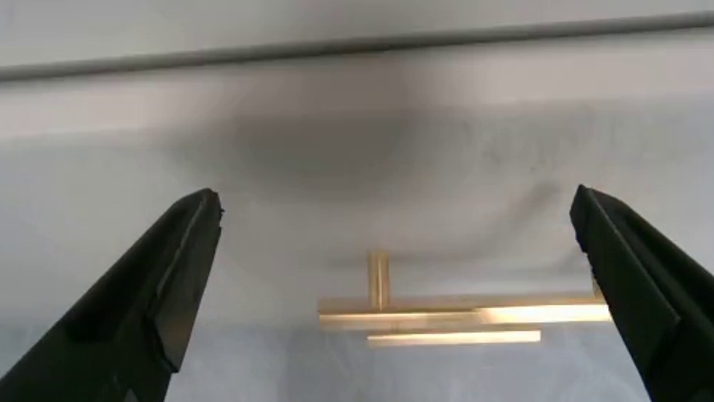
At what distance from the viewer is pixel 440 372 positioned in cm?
61.8

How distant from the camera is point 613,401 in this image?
0.578 meters

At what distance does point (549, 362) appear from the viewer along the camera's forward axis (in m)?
0.601

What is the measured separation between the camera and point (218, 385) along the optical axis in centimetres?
66.3

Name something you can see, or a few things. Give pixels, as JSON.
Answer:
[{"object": "brass handle", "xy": [460, 308]}]

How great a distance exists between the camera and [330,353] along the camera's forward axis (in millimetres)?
651

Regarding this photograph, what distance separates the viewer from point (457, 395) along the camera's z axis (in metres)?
0.605

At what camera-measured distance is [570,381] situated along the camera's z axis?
591 mm

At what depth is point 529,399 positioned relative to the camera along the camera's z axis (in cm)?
59.1
